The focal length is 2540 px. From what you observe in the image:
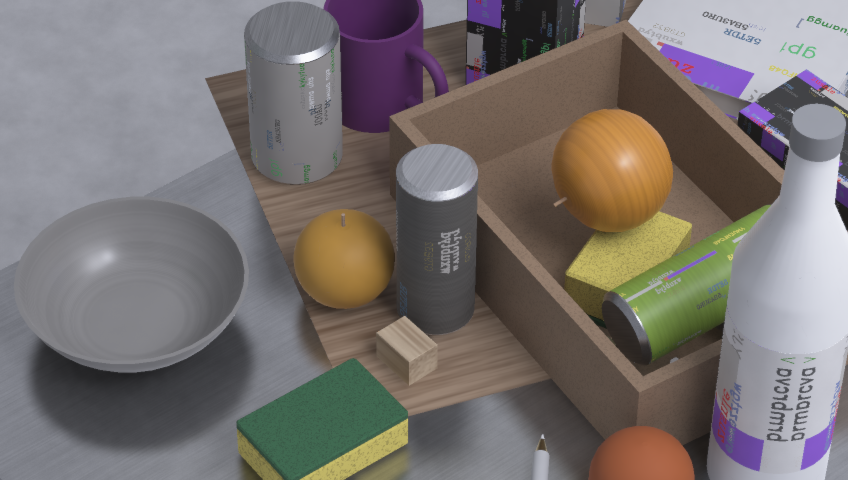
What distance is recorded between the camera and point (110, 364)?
164.0 centimetres

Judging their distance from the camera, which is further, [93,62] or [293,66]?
[93,62]

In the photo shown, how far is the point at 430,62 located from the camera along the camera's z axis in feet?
5.918

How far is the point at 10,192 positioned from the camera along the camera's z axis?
2844 mm

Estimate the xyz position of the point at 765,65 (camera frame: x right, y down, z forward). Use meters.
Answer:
(0.253, -0.129, 1.881)

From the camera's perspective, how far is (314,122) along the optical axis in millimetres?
1777

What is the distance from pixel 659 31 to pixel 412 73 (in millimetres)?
202

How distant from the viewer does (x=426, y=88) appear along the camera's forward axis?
74.58 inches

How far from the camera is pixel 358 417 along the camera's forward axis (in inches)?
63.89

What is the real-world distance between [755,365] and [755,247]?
0.080 m

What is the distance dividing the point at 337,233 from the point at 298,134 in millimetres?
113

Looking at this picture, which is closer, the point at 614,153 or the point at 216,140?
the point at 614,153

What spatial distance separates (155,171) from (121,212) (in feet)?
3.693

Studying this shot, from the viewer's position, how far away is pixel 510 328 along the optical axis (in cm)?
171.6

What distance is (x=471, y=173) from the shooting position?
1.634 meters

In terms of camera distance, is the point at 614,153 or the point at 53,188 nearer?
the point at 614,153

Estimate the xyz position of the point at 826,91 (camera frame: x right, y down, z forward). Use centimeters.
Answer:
(28.2, -10.4, 178.0)
